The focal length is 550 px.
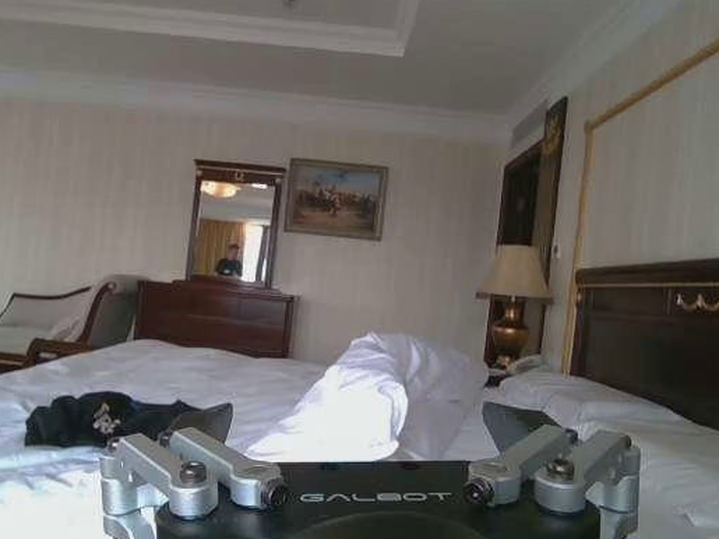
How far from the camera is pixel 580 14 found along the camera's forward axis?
2906 millimetres

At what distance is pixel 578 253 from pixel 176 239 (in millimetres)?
2968

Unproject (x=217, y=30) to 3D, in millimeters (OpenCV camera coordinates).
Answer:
(-896, -1503, 3449)

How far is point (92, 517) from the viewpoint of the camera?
76.7cm

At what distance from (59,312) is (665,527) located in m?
4.285

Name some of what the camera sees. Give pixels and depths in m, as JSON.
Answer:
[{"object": "shirt", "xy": [91, 419], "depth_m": 1.066}]

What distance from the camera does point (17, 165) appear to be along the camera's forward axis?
4.293 metres

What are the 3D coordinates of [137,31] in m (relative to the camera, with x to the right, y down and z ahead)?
(-1.412, -1.514, 3.459)

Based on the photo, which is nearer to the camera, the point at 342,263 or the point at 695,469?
the point at 695,469

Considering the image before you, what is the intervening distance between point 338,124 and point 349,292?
4.399ft

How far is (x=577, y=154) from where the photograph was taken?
311.0 cm

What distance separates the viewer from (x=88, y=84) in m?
4.344

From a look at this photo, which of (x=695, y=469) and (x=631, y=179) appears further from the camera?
(x=631, y=179)

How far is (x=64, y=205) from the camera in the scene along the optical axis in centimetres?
430.5

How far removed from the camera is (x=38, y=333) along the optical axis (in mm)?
3842

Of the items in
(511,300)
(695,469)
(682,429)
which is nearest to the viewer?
(695,469)

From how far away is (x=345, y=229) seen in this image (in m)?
4.404

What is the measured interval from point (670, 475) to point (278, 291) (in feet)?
11.235
